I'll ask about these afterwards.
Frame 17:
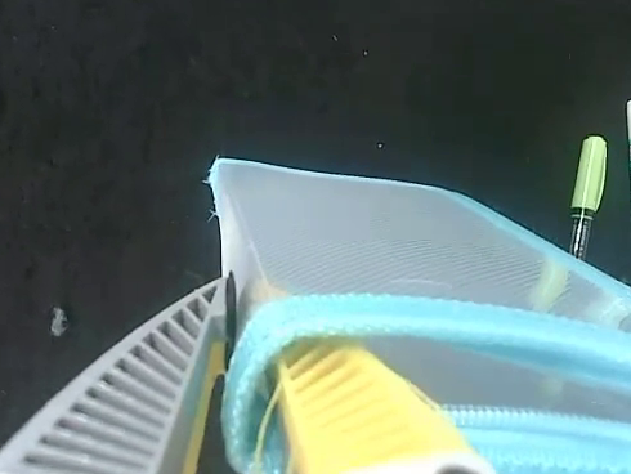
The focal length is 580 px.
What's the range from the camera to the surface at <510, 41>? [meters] ~0.331 meters
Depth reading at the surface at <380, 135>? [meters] ~0.316 meters
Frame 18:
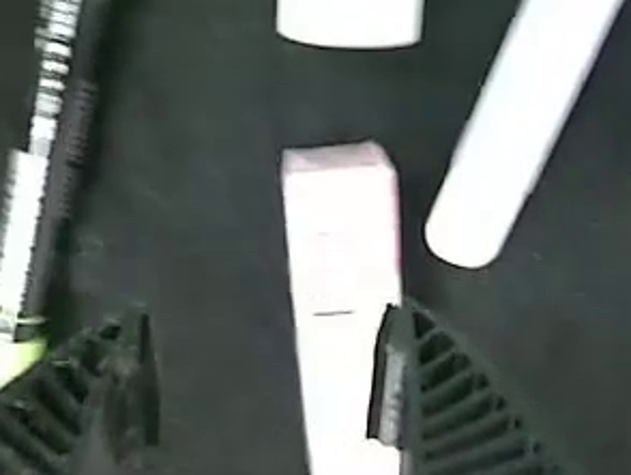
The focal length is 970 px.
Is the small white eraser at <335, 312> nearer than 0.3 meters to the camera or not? yes
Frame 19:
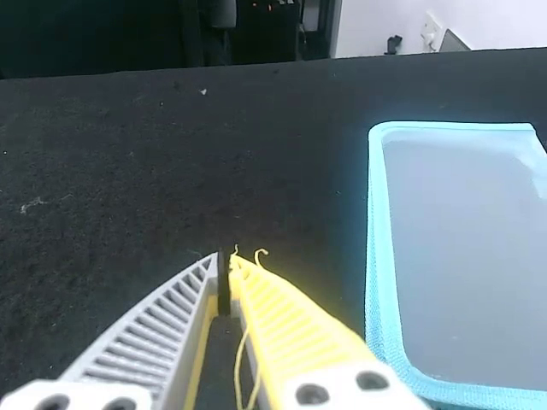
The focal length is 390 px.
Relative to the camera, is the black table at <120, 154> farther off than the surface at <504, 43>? no
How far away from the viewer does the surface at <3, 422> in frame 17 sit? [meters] ~0.280 meters
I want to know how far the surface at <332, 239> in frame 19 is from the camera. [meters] ~0.270 meters
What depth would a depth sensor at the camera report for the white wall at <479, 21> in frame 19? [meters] ~1.175 meters
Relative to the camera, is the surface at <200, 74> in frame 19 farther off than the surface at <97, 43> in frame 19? no
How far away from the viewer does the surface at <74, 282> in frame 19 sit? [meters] ~0.249 meters
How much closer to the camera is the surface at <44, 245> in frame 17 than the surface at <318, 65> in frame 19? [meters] 0.165 meters
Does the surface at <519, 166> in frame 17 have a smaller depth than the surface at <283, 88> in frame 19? yes
